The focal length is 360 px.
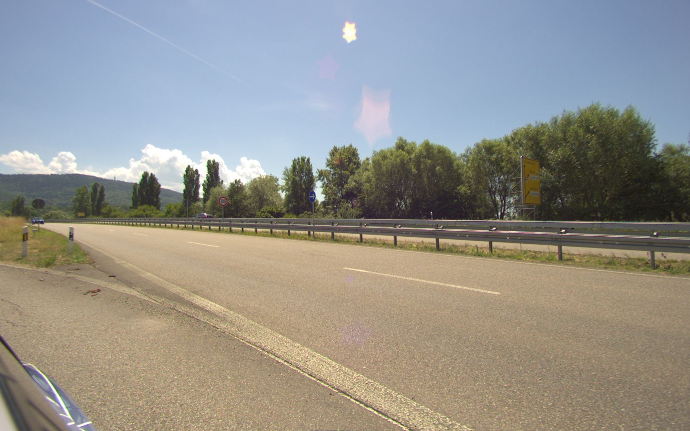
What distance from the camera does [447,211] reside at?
35.6m

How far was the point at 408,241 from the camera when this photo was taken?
15197mm

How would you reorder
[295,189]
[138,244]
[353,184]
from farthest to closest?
[295,189] → [353,184] → [138,244]

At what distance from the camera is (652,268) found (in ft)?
26.0

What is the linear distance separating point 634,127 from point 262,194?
59895 millimetres

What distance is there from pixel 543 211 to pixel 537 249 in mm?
22720

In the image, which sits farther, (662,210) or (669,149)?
(669,149)

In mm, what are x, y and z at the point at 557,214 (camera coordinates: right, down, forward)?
(17788, -5, 29318)

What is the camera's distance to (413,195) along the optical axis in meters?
39.0

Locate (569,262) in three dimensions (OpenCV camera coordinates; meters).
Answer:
(5.76, 1.18, 9.01)

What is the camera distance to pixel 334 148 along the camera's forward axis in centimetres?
5648

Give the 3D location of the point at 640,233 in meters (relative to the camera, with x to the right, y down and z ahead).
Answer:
(7.47, 0.46, 8.89)

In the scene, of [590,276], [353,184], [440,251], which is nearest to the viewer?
[590,276]

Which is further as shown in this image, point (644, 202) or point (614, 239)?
point (644, 202)

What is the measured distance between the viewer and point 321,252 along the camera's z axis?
1242 centimetres

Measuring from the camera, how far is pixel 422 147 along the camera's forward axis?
38.9 m

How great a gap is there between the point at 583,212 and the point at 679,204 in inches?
204

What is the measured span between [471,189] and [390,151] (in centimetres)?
924

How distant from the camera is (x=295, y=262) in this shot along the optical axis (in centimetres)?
1007

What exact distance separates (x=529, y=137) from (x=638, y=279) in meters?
26.8

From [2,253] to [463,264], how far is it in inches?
652

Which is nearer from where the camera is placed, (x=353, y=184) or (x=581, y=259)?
(x=581, y=259)

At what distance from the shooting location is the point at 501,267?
326 inches
